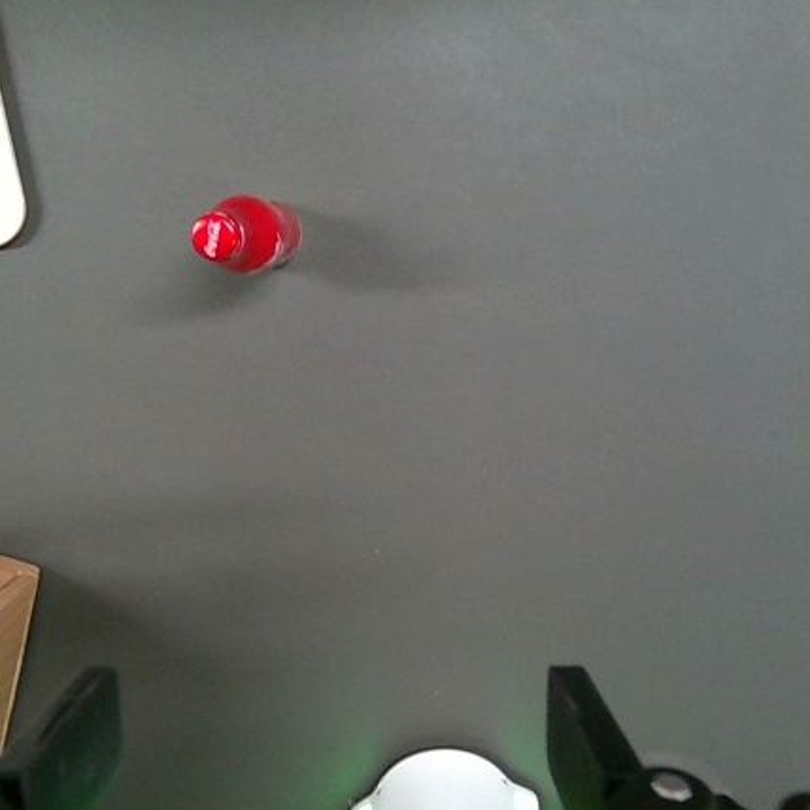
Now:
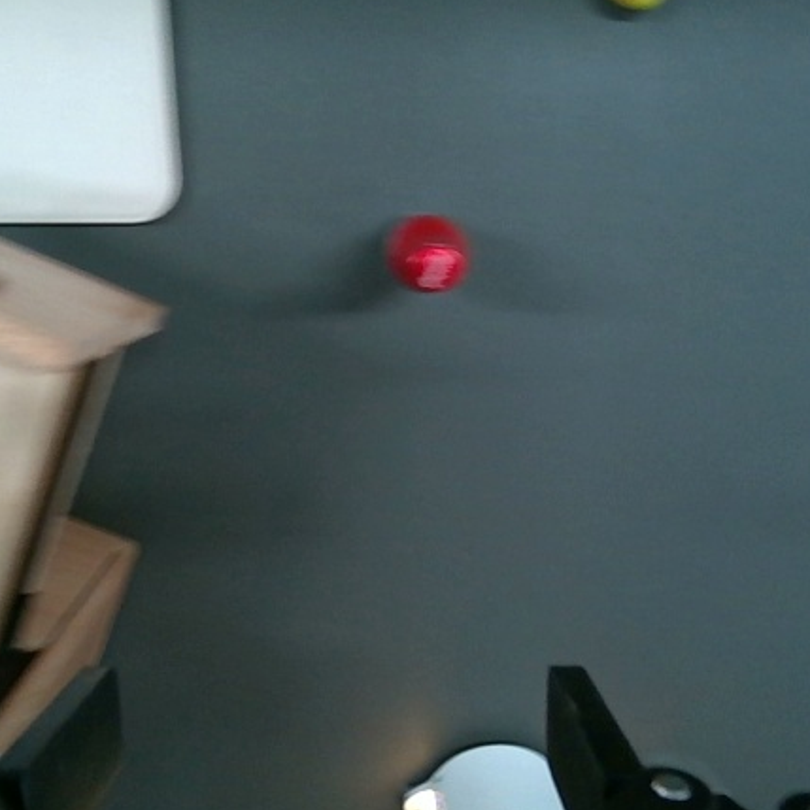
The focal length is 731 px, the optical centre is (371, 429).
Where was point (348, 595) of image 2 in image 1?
[257, 602]
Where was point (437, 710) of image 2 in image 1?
[369, 717]
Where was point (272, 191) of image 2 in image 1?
[117, 201]
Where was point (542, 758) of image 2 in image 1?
[490, 760]
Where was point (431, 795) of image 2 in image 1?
[370, 807]
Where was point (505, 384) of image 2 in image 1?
[379, 366]
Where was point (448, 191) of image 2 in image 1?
[289, 178]
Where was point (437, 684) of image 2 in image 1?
[364, 688]
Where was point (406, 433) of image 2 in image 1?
[288, 427]
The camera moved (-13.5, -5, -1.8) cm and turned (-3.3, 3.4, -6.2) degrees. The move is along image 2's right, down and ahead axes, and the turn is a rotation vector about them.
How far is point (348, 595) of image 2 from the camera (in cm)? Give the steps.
Match in image 1: (257, 602)
Lens distortion: small
With the camera's turn undone = (257, 602) rotated by (3.3, -3.4, 6.2) degrees = (198, 544)
Shift in x = 198 - 348 = -150 px
Pixels from centre = 198 - 371 = -173 px
Depth = (focal length · move right - pixels from centre · move ahead) / shift = (731 · (-13.5) - (-173) · (-1.8)) / (-150) = (-9868.5 - 311.4) / (-150) = -10179.9 / (-150) = 67.9 cm
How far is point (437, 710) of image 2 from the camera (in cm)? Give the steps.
Match in image 1: (369, 717)
Lens distortion: small
With the camera's turn undone = (369, 717) rotated by (3.3, -3.4, 6.2) degrees = (298, 666)
Shift in x = 298 - 437 = -139 px
Pixels from centre = 298 - 371 = -73 px
Depth = (focal length · move right - pixels from centre · move ahead) / shift = (731 · (-13.5) - (-73) · (-1.8)) / (-139) = (-9868.5 - 131.4) / (-139) = -9999.9 / (-139) = 71.9 cm
